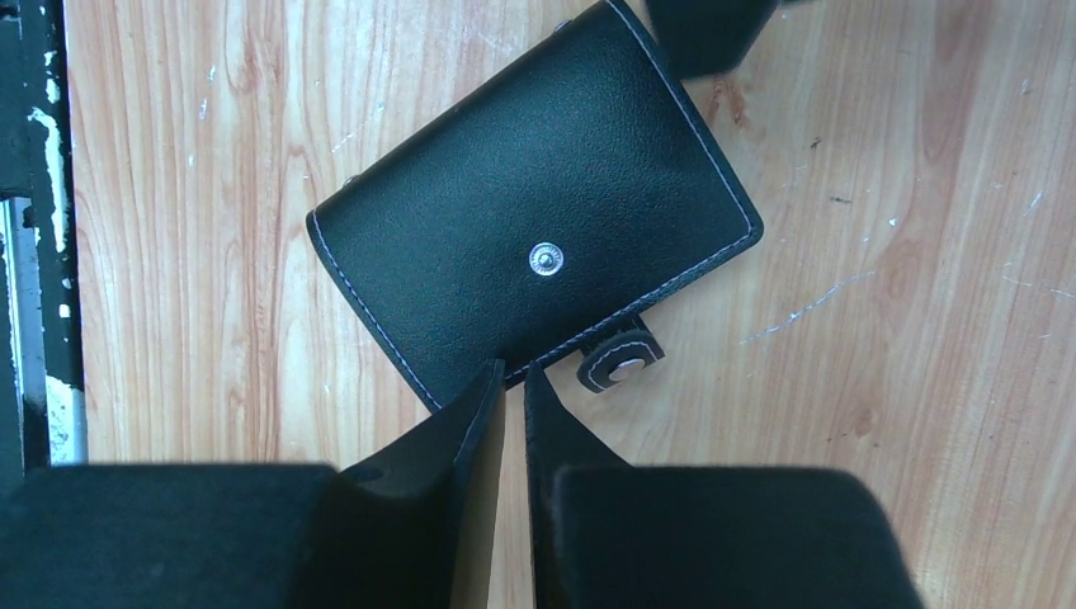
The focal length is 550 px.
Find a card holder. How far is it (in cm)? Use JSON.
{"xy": [558, 203], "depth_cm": 14.1}
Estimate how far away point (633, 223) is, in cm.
14.0
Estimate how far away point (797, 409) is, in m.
0.174
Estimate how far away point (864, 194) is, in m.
0.162
